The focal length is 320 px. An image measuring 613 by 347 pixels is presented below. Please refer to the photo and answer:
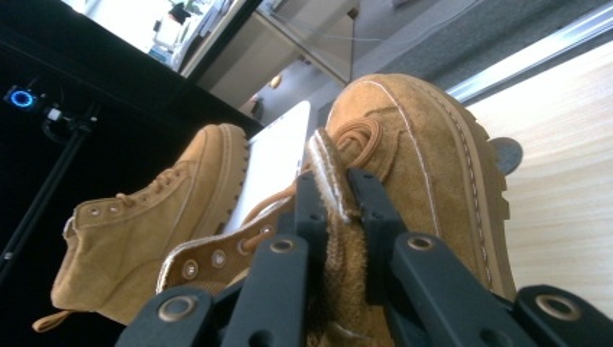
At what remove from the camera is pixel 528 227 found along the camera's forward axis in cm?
28.8

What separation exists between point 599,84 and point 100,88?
1366 millimetres

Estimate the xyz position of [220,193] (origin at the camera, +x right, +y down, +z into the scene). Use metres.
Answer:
(-0.100, 0.023, 0.369)

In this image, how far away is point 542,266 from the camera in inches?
10.56

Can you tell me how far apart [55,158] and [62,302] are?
103.5 cm

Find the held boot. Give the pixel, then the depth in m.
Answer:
(427, 159), 0.138 m

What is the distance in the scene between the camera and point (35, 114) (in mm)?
1057

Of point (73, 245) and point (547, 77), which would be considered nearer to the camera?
point (73, 245)

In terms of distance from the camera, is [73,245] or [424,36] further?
[424,36]

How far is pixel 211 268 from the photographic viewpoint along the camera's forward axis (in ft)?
0.399

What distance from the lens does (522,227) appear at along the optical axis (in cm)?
29.2

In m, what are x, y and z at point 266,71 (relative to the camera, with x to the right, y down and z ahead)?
(-0.224, -0.587, 1.808)

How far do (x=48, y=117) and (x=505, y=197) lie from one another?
132.5 cm

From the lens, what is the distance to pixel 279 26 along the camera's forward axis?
1.547 meters

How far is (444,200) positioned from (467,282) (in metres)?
0.073

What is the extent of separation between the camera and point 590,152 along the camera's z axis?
10.82 inches

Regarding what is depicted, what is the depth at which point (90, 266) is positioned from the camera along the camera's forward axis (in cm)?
27.3

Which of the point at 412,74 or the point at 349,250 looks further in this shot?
the point at 412,74
